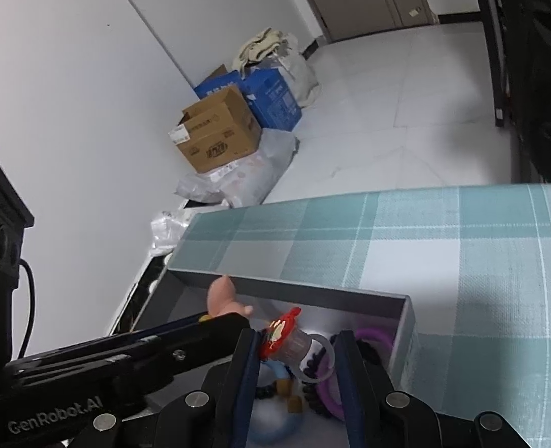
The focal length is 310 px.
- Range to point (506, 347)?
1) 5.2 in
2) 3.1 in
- 1
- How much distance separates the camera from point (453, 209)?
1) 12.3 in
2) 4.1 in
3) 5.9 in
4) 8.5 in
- 4
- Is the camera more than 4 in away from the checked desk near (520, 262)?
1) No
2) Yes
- 2
